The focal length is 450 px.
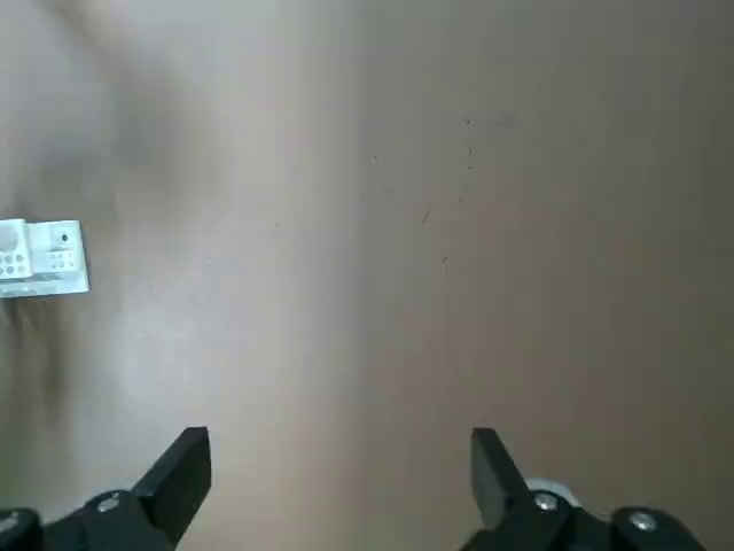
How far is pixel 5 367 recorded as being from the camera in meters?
0.648

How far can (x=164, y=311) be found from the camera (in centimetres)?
61.9

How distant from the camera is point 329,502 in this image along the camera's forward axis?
0.633 metres

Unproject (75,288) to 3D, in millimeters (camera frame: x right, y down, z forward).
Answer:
(-411, 16, 617)

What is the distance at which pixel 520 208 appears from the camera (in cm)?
56.9

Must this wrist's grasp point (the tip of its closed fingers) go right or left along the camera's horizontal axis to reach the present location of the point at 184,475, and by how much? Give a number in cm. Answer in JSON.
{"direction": "left", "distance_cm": 4.2}

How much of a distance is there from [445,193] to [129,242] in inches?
17.20

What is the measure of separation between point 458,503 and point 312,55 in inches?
24.96

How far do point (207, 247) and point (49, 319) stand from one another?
10.29 inches

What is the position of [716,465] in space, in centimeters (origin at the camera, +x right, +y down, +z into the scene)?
(46.3, 25.0, 58.8)

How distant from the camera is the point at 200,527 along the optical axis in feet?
2.145

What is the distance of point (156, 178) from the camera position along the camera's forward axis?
0.599 m

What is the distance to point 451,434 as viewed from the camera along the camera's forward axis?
1.995ft

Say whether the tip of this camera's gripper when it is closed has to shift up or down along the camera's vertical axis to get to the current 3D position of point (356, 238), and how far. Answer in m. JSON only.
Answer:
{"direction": "up", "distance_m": 0.107}

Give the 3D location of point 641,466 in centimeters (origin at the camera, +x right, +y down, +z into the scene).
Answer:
(36.9, 25.6, 59.5)

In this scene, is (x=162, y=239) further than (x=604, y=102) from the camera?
Yes

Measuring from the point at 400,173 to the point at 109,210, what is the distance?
40.3cm

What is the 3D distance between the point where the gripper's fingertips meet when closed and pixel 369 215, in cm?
44.9

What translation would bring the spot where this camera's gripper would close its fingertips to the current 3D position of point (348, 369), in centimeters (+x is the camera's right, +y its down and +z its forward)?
(-1.9, 7.1, 45.3)

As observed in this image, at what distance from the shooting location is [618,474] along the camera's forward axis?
598mm

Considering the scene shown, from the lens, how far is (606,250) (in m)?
0.568

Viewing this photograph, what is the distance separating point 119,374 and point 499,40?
68.4 cm

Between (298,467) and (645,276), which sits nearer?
(645,276)

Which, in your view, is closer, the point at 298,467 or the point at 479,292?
the point at 479,292

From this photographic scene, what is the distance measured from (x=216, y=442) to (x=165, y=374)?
0.121 meters
